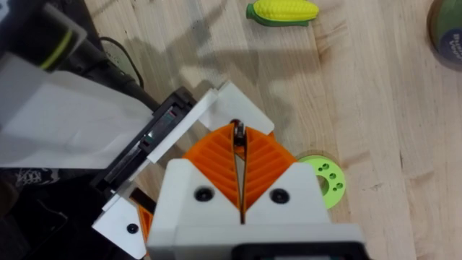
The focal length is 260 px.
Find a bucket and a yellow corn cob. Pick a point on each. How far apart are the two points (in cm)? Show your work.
Bucket: pixel (450, 29), depth ≈ 32.1 cm
Yellow corn cob: pixel (281, 11), depth ≈ 32.4 cm
Difference across the image ≈ 20.7 cm
Depth difference = 32.4 − 32.1 = 0.3 cm
Total distance = √(difference across the image² + depth difference²) = √(20.7² + 0.3²) = 20.7 cm
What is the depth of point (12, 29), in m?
0.10
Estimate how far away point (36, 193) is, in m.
1.36
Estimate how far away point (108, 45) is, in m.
0.36
